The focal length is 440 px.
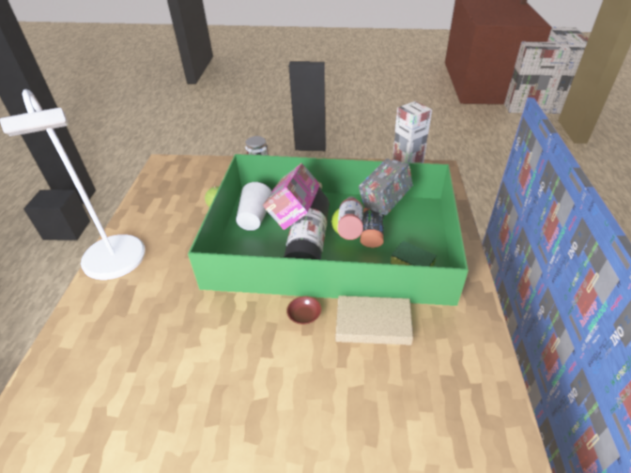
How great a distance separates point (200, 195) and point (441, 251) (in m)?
0.712

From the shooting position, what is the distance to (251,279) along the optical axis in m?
1.003

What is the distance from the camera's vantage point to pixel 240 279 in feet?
3.305

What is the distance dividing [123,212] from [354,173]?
65.9cm

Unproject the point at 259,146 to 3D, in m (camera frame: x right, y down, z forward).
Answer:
(-0.166, -0.268, 1.327)

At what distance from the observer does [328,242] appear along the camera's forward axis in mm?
1150

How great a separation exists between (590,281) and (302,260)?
62.5cm

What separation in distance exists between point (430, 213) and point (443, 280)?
33.5 cm

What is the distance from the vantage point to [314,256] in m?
1.011

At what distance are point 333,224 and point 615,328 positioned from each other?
0.658 meters

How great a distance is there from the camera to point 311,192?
1055mm

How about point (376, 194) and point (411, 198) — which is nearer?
point (376, 194)

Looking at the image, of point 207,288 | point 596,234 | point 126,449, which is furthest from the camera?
point 207,288

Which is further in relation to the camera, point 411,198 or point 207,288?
point 411,198

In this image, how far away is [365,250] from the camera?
1.124 metres

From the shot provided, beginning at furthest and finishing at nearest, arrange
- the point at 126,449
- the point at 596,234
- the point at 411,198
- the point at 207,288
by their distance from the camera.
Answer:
the point at 411,198
the point at 207,288
the point at 596,234
the point at 126,449

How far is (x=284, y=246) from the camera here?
1.145 m

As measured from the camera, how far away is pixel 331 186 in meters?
1.289

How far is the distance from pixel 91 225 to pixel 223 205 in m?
1.827

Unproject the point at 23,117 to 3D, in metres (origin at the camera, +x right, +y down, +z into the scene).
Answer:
(-0.483, -0.197, 0.762)

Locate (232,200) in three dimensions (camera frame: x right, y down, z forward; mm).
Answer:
(-232, -101, 1250)

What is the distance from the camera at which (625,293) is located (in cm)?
79.4
